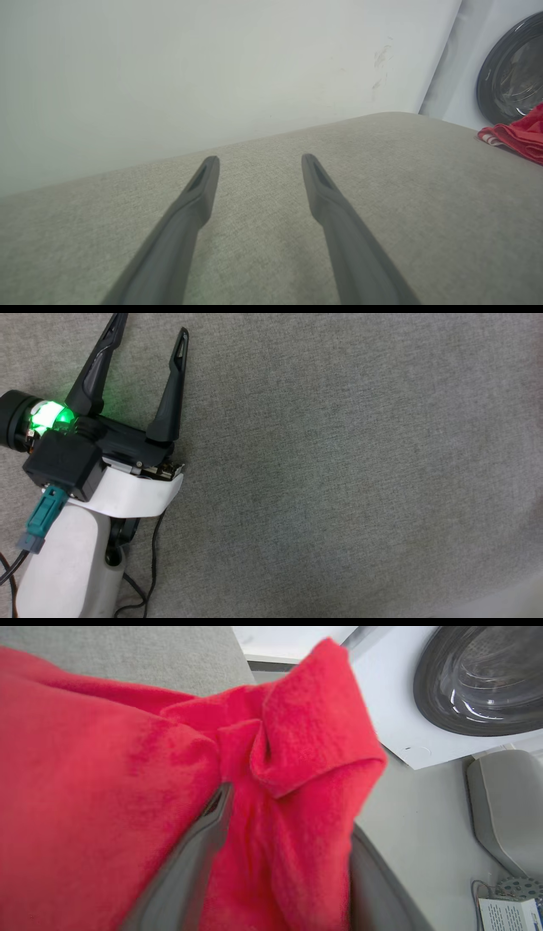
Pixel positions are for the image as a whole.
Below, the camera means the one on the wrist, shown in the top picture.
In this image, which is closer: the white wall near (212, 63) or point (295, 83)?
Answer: the white wall near (212, 63)
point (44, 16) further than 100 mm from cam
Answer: yep
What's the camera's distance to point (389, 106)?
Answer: around 76.2 cm
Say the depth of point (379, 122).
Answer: around 36.0 cm
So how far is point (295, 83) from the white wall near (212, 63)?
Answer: around 19.4 cm
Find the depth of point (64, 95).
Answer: around 26.6 cm
